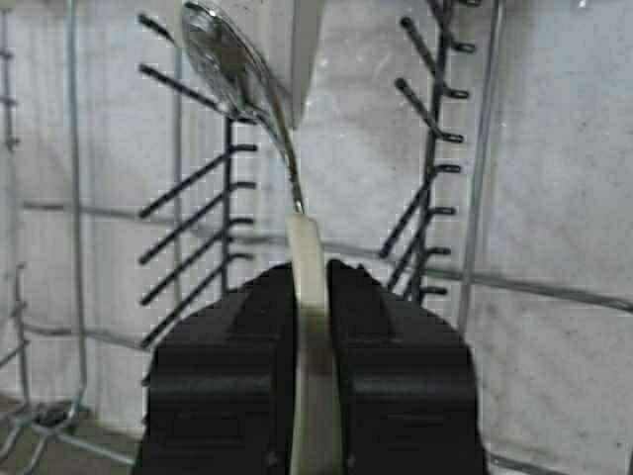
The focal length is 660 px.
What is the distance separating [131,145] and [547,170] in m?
0.207

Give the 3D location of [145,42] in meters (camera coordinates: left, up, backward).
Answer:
(0.085, 0.106, -0.324)

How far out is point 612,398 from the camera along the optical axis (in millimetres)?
276

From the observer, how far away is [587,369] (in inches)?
10.96

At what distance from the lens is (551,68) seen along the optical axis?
25.8 cm

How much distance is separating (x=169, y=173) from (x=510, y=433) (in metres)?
0.209

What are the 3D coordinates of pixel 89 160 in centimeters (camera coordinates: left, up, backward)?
(12.4, 5.2, -35.7)

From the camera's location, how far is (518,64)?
26.3 centimetres

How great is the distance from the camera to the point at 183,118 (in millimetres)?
326

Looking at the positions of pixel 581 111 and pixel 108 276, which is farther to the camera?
pixel 108 276

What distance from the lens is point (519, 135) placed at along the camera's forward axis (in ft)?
0.881

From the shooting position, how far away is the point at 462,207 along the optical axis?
11.14 inches

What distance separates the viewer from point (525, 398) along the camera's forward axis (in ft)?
0.960

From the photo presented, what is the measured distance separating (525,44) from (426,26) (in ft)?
0.133

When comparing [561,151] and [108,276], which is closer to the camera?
[561,151]

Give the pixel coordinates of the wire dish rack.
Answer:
(193,202)

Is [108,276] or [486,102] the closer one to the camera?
[486,102]

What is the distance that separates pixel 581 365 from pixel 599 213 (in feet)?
0.216
